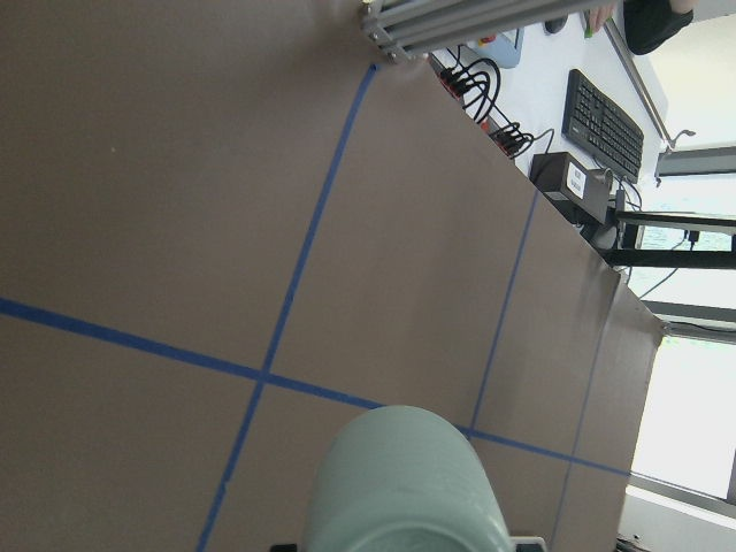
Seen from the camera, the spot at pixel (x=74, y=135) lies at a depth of 37.7 centimeters.
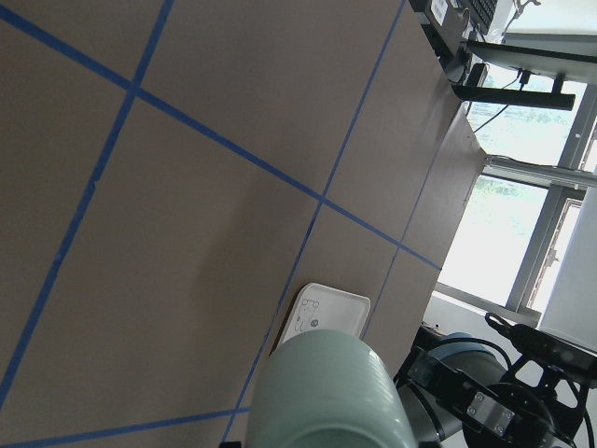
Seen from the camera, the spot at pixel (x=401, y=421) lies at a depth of 14.4 centimeters.
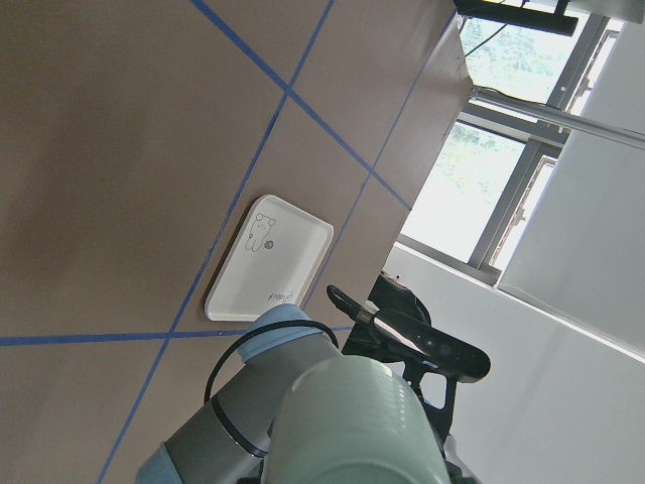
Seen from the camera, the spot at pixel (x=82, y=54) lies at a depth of 41.4 centimeters.
